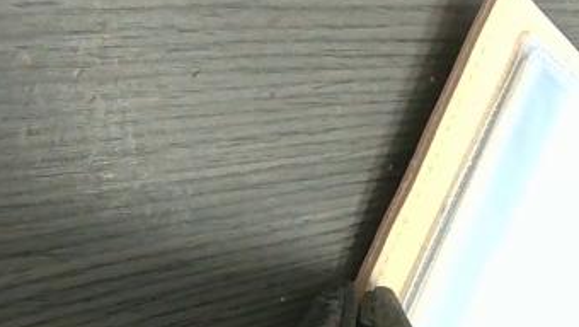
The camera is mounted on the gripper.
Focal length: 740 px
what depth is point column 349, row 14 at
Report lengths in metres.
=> 0.14 metres
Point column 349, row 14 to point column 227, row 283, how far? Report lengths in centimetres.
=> 5 centimetres
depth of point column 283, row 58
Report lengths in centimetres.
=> 13 centimetres
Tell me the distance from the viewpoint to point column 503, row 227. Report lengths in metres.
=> 0.17 metres
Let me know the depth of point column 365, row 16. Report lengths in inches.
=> 6 inches
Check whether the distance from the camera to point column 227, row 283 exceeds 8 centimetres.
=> yep
